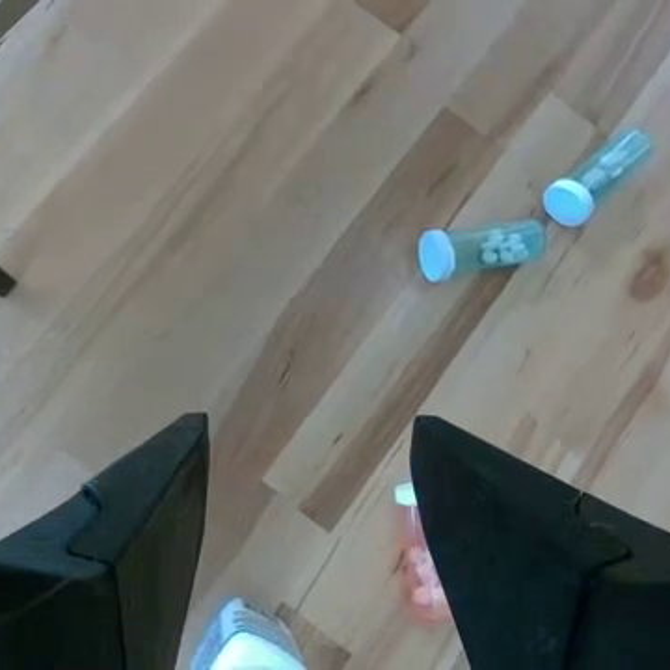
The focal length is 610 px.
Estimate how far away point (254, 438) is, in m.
0.304
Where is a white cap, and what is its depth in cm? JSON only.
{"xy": [570, 203], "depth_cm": 32.2}
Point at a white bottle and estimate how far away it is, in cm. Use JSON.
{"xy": [248, 641], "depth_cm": 23.5}
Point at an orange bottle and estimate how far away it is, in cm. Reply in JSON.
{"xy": [421, 583], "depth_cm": 29.7}
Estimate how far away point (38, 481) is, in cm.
29.2
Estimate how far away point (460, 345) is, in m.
0.320
